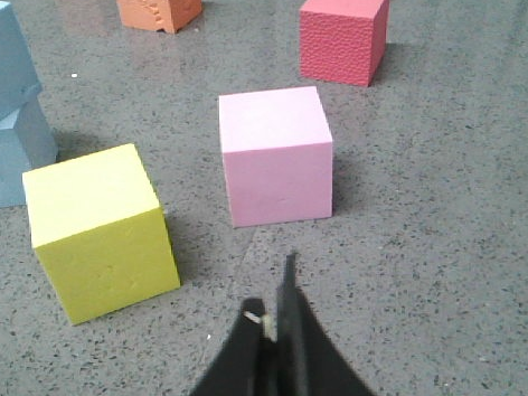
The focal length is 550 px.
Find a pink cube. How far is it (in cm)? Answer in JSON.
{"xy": [276, 153], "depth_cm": 30.5}
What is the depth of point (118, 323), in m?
0.292
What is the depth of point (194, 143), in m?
0.411
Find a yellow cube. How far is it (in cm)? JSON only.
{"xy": [103, 229], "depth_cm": 26.3}
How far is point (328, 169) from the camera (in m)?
0.318
